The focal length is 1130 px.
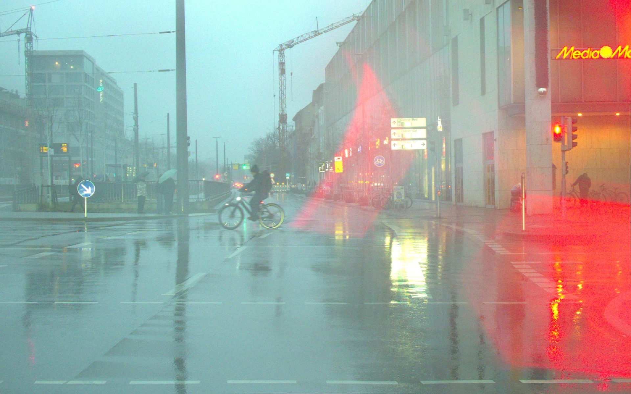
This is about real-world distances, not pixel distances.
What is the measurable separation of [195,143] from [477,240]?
17443mm

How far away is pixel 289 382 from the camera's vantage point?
810 centimetres

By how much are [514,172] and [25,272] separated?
2281 centimetres

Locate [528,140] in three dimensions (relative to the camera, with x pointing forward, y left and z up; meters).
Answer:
(50.83, -9.72, 2.37)

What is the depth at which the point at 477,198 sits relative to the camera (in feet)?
191

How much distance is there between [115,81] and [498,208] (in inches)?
939

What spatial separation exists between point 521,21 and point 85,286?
21941 millimetres

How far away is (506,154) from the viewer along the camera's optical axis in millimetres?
51242

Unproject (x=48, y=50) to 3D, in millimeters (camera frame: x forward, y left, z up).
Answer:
(38781, 9131, 4868)

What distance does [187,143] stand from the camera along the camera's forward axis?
4575 cm

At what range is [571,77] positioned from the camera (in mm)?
48349

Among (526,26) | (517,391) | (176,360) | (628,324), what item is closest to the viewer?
(517,391)

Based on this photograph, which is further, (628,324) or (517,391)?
(628,324)

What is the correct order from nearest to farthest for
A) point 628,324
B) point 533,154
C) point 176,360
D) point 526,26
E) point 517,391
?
point 517,391 → point 176,360 → point 628,324 → point 533,154 → point 526,26

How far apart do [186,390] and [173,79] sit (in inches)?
1281

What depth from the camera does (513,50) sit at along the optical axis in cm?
4987

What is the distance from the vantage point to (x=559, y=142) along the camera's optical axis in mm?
44985

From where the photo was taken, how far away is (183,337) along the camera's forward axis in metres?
10.4

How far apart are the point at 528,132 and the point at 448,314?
10770 mm

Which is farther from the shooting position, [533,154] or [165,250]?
[533,154]

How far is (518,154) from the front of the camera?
50.9 meters

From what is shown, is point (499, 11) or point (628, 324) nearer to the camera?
point (628, 324)

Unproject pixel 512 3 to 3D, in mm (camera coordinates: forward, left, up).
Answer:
(49548, -8776, 8275)
